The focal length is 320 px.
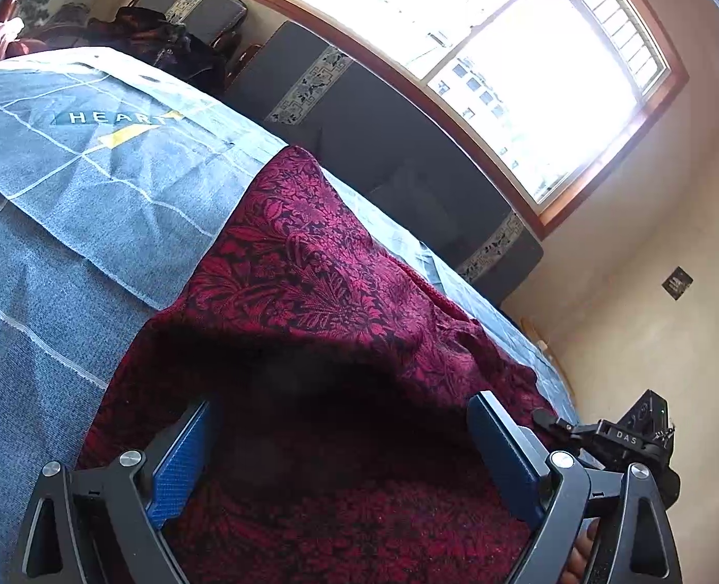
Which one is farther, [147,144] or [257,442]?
[147,144]

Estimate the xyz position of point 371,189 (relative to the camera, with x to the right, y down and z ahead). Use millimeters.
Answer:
(46, -392, 1161)

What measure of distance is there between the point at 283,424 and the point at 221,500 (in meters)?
0.04

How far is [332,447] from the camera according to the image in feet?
0.44

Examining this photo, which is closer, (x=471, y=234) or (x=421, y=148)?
(x=421, y=148)

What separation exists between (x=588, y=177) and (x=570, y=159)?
0.533 ft

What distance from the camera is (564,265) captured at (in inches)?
62.54

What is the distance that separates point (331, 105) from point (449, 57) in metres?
0.68

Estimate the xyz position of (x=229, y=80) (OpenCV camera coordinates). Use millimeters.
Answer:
(-488, -828, 952)

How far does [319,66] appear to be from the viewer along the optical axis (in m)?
0.96

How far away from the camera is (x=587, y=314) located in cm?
168.3

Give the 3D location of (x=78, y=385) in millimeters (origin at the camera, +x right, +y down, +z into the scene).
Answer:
(-103, 33, 78)

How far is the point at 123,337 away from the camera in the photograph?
0.344ft

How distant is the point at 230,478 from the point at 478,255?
4.487 feet

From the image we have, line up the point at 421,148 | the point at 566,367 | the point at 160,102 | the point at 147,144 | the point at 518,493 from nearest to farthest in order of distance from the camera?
the point at 518,493 < the point at 147,144 < the point at 160,102 < the point at 421,148 < the point at 566,367

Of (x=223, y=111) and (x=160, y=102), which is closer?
(x=160, y=102)

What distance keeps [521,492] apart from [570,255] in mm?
1929

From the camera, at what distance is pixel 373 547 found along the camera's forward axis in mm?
105

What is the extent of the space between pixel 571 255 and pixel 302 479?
1941 mm

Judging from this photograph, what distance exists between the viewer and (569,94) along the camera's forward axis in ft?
3.87

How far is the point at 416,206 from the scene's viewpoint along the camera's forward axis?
1.13 meters

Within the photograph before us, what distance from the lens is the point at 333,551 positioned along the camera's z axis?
95 mm

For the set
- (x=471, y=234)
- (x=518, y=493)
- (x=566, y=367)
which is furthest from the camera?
(x=566, y=367)
